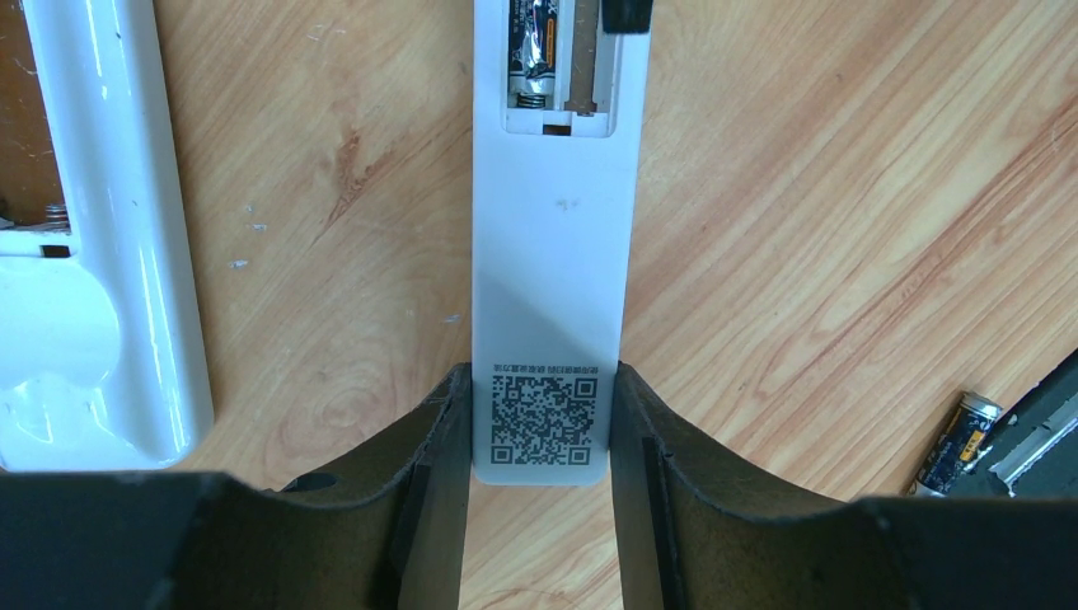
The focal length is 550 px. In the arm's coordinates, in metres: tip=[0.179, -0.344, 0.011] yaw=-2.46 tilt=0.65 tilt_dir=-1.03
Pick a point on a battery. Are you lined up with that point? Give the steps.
Battery: pixel (978, 412)
Where the gripper would land, going straight down: (543, 374)
Error right in the picture ≈ 0.137 m
Error up in the picture ≈ -0.017 m
Picture right, in the arm's axes = (cos(yaw), sin(yaw)) = (cos(-2.46), sin(-2.46)) = (-0.777, -0.630)
Picture up, in the arm's axes = (-sin(yaw), cos(yaw)) = (0.630, -0.777)
Move = error right · picture right + error up · picture up = 0.137 · (-0.777, -0.630) + (-0.017) · (0.630, -0.777) = (-0.117, -0.073) m
Goal = tip + move = (0.179, -0.344) + (-0.117, -0.073) = (0.062, -0.417) m
Length of the move = √((-0.117)² + (-0.073)²) = 0.138 m
Lined up (within 0.02 m)? 0.138 ≥ 0.02, so no
